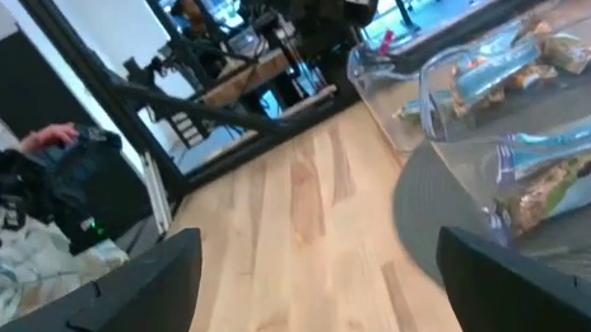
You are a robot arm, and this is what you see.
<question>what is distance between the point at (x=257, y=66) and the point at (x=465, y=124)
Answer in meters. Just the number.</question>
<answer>1.40</answer>
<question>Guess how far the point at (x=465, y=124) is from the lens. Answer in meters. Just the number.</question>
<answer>0.46</answer>
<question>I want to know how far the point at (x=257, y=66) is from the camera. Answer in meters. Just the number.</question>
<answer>1.76</answer>
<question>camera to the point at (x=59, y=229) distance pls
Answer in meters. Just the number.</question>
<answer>0.82</answer>
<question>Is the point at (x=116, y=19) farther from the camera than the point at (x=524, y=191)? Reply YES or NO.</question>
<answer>YES</answer>
